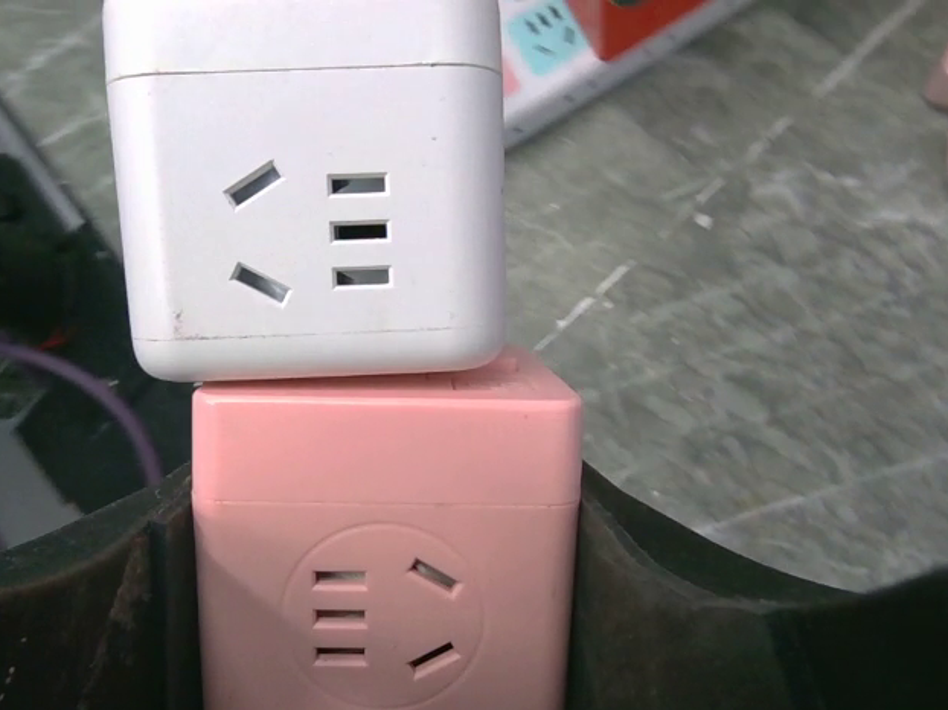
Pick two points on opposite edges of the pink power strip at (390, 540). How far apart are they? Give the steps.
True size ≈ 5.6 cm
Endpoints: (197, 540), (573, 540)
Size in pixels = 573 - 197 = 376 px
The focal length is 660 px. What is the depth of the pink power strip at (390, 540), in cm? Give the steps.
Distance = focal length * true size / size in pixels = 660 * 5.6 / 376 = 9.8 cm
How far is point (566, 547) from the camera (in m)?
0.099
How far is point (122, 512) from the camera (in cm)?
9.6
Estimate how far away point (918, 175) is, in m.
0.299
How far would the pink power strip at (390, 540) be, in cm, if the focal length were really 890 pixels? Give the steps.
Distance = focal length * true size / size in pixels = 890 * 5.6 / 376 = 13.3 cm
